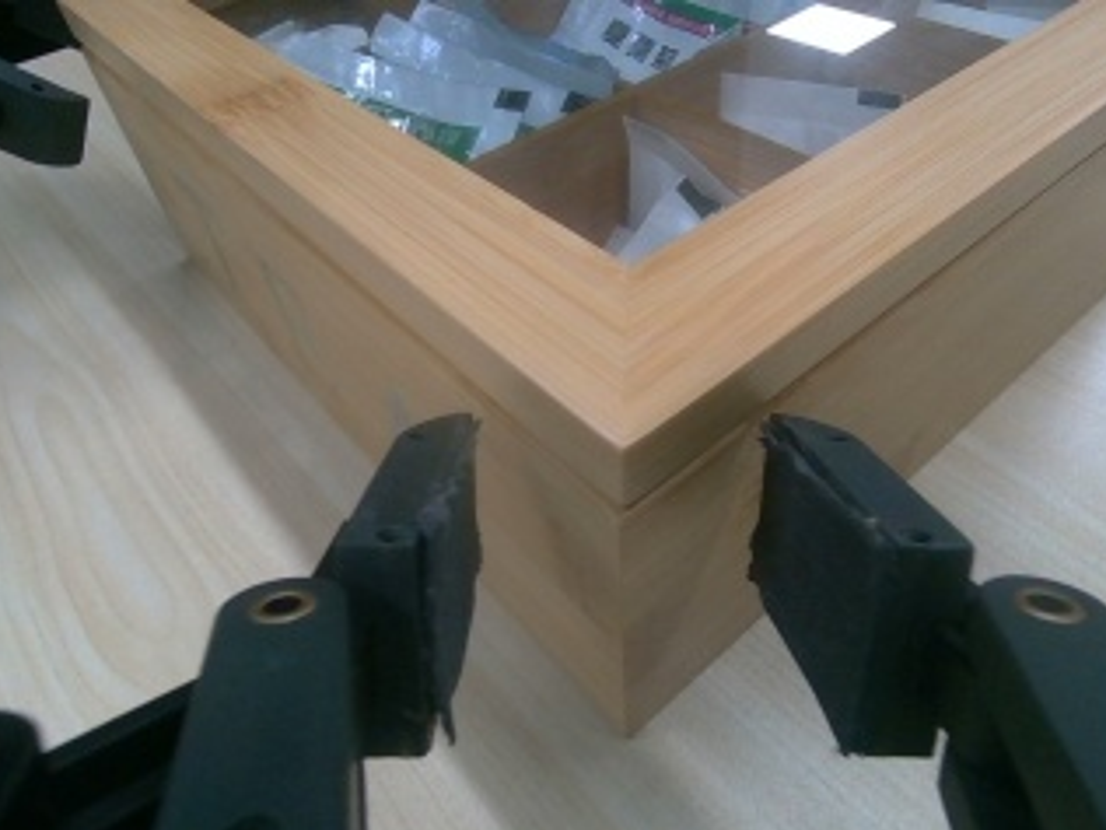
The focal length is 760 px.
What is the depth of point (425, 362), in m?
0.105
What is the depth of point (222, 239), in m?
0.204
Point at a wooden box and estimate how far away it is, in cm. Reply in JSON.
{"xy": [855, 306], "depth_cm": 9.0}
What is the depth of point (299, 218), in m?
0.123
